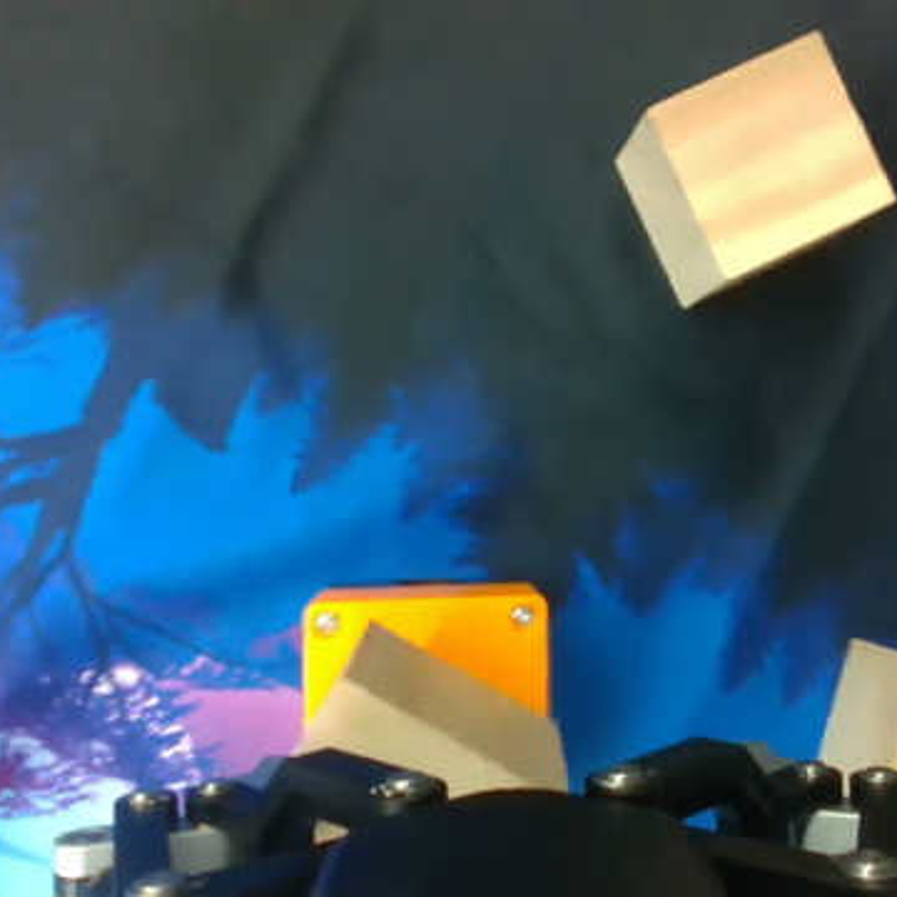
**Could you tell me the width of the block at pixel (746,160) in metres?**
0.080m

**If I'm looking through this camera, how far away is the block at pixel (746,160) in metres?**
0.352m

